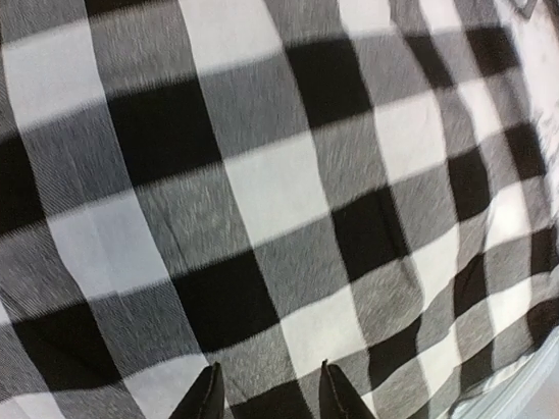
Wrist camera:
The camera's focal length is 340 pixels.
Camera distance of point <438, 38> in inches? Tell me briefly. The camera is 7.4 in from point <438, 38>.
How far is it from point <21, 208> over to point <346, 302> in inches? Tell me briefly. Close to 6.1 in.
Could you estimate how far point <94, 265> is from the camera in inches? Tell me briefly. Estimated at 4.9 in.
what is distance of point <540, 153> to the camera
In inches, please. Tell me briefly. Roughly 8.2 in from the viewpoint.
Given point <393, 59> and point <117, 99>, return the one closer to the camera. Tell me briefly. Point <117, 99> is the nearer one.
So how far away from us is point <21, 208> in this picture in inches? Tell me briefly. Estimated at 4.3 in.
